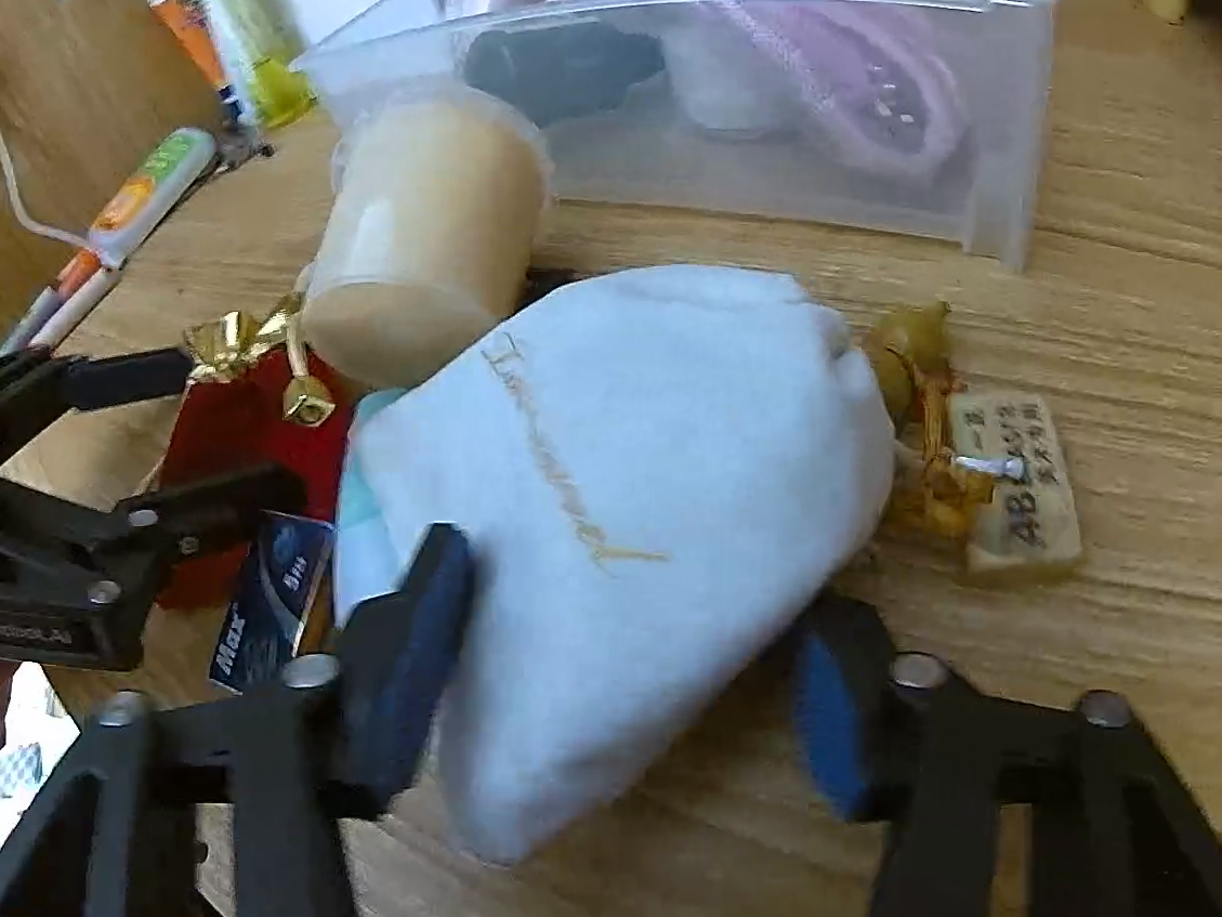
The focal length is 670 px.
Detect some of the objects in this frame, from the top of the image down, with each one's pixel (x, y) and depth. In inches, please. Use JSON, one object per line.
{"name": "beige eraser", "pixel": [1029, 529], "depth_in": 4.1}
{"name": "dark blue small box", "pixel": [280, 607], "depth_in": 5.5}

